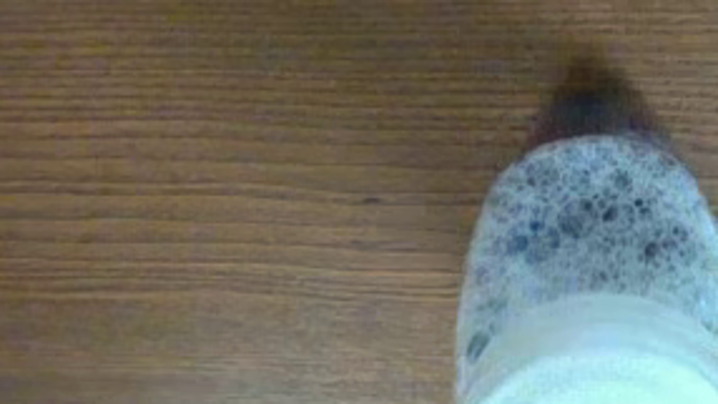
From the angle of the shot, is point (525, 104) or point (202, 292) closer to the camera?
point (525, 104)

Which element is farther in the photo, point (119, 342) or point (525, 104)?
point (119, 342)

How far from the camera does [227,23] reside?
23.8 cm

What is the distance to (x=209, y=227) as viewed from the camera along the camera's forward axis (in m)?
0.25

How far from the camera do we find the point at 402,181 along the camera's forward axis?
23.2 cm

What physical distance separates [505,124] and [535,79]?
15mm

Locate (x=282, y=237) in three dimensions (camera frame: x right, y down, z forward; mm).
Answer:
(-21, 10, 246)

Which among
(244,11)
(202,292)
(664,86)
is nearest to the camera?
(664,86)

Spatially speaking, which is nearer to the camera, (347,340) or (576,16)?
(576,16)

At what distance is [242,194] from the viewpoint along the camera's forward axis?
247 mm

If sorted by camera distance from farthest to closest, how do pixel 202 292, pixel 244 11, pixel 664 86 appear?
pixel 202 292 → pixel 244 11 → pixel 664 86

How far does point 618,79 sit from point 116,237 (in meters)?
0.15

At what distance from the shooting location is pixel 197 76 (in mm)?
244

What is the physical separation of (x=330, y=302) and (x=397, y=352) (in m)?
0.02

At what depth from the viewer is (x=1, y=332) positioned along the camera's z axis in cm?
27.9

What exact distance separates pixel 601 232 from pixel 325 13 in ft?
0.41

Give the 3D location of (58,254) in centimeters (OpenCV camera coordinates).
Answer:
(-8.7, 1.5, 26.8)

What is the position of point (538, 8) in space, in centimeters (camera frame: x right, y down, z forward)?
(4.8, -5.2, 21.2)

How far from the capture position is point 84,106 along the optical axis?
255 millimetres

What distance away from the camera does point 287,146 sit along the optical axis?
24.0cm

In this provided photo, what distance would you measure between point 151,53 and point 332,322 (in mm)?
92

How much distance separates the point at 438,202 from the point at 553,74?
48 millimetres

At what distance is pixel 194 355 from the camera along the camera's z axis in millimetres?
262
